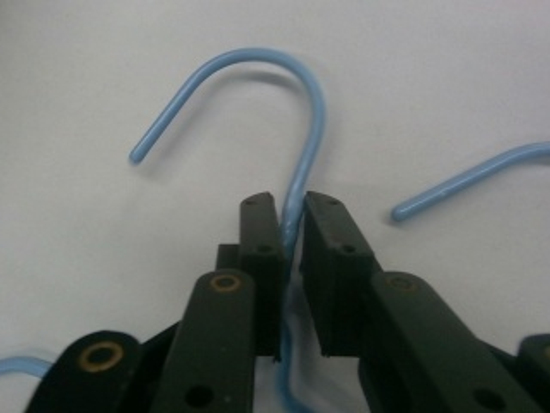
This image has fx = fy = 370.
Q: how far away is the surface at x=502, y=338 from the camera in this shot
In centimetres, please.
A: About 9.9 cm.
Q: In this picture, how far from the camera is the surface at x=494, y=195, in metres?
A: About 0.106 m.
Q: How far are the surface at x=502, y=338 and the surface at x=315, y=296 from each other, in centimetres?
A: About 5.4 cm.
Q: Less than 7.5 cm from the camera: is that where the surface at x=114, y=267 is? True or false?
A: False.
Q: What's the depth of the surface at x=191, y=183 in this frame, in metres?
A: About 0.124 m.
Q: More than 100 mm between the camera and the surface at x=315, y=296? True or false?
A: False.
